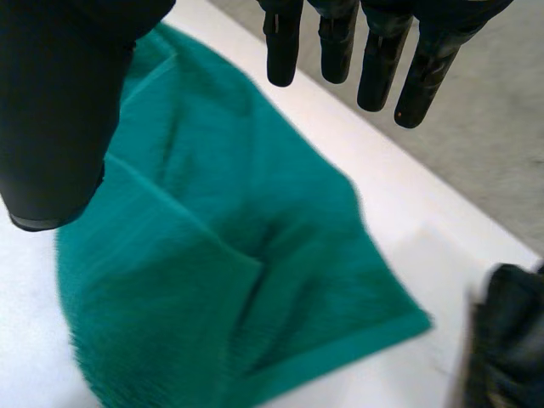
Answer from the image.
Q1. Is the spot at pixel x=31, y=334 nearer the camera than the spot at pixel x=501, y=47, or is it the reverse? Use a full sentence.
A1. Of the spot at pixel x=31, y=334 and the spot at pixel x=501, y=47, nearest the camera position is the spot at pixel x=31, y=334.

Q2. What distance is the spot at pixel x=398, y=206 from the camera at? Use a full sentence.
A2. From the viewpoint of this photo, the spot at pixel x=398, y=206 is 428 mm away.

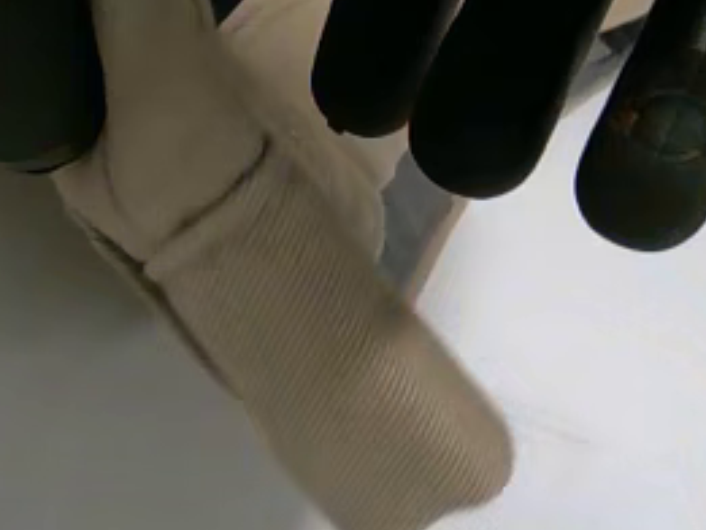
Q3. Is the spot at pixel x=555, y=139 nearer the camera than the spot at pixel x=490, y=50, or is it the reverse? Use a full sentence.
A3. Of the spot at pixel x=555, y=139 and the spot at pixel x=490, y=50, nearest the camera position is the spot at pixel x=490, y=50.

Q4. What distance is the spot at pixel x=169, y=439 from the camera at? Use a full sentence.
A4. From the viewpoint of this photo, the spot at pixel x=169, y=439 is 176 mm away.

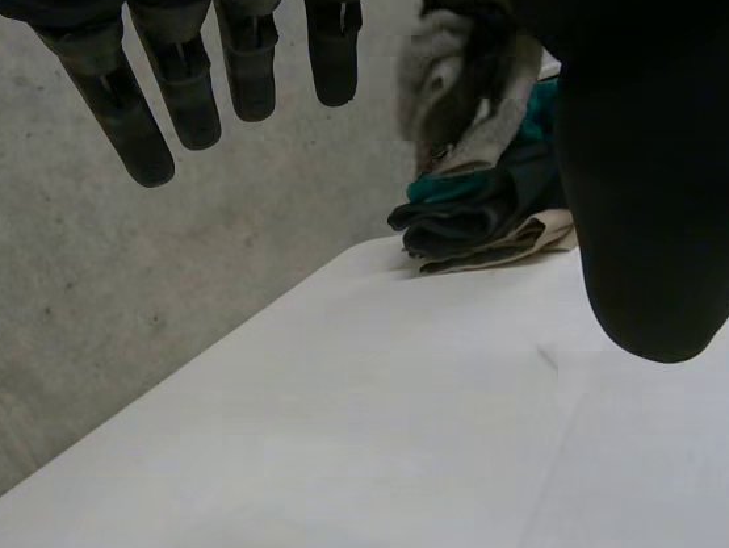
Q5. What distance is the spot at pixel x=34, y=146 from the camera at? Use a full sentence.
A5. From the viewpoint of this photo, the spot at pixel x=34, y=146 is 597 mm away.

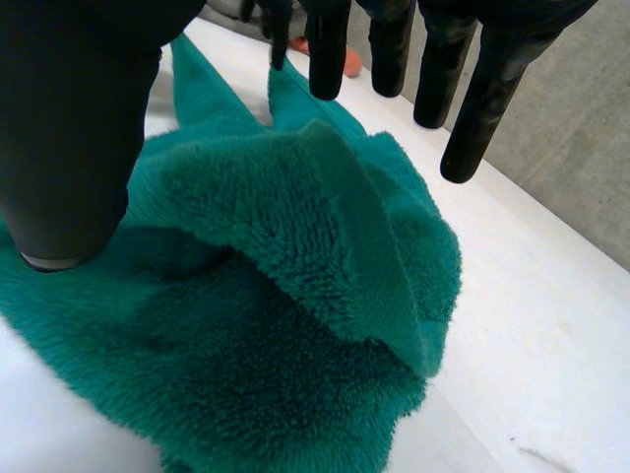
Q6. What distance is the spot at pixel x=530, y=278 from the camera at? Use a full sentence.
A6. From the viewpoint of this photo, the spot at pixel x=530, y=278 is 386 mm away.

